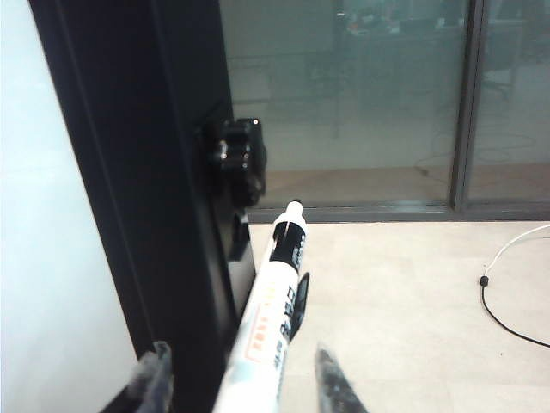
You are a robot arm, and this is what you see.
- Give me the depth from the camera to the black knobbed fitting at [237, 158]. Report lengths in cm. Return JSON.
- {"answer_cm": 9}
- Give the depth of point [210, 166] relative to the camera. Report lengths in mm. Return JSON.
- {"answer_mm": 95}
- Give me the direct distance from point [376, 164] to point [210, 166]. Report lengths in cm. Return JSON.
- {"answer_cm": 171}
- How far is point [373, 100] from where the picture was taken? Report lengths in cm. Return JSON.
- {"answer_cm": 161}
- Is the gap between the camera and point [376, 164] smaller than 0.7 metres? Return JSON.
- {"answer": false}
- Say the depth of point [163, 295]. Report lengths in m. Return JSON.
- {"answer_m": 0.10}
